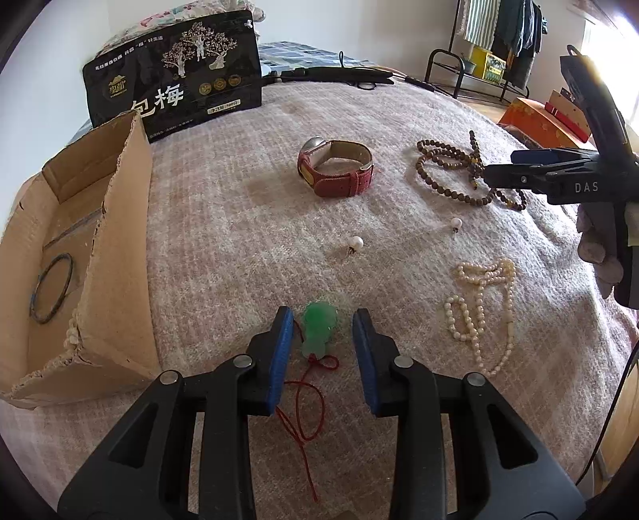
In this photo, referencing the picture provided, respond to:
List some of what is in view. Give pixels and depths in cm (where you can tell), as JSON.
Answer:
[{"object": "pearl necklace", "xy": [479, 307]}, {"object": "green jade pendant", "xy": [318, 329], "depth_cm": 11.9}, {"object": "red-strapped watch", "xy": [335, 170]}, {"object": "cardboard box", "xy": [116, 256], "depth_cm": 8.7}, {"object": "bed blanket", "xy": [239, 224], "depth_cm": 15.9}, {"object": "dark bangle", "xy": [51, 288]}]

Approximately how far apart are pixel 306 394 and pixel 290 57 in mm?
911

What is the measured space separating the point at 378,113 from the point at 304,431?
1.124 ft

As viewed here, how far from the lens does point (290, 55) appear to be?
26.75 inches

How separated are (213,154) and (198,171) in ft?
0.097

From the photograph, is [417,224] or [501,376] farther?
[417,224]

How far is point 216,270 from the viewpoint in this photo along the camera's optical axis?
0.450 feet

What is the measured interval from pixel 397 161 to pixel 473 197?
78mm

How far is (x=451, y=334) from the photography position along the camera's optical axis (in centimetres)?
12.0

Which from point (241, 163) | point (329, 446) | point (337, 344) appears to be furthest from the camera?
point (241, 163)

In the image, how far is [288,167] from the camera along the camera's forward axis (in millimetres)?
199

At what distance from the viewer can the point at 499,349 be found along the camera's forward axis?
0.112 meters

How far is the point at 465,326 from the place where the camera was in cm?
12.2

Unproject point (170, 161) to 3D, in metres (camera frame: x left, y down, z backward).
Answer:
(0.156, -0.094, -0.209)

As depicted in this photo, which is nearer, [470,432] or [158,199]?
[470,432]

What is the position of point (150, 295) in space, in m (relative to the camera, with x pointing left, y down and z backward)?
(0.105, 0.027, -0.124)

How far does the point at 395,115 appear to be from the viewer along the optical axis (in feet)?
0.931

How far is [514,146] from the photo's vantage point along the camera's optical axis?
0.279 m
